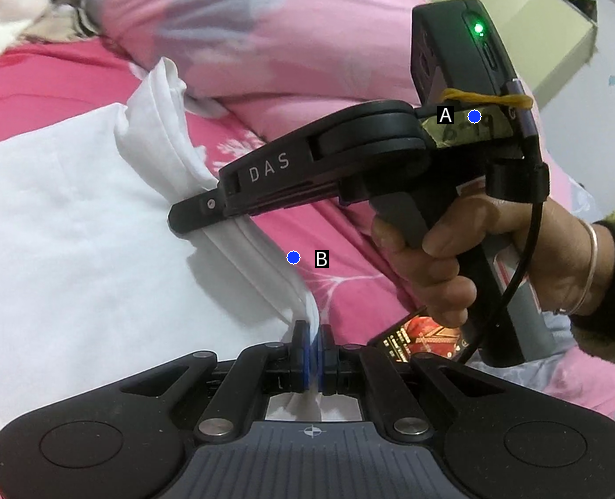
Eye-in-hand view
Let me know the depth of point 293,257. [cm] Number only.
32.5
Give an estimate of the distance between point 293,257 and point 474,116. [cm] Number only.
23.8
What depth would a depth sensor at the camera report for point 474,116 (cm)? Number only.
10.8
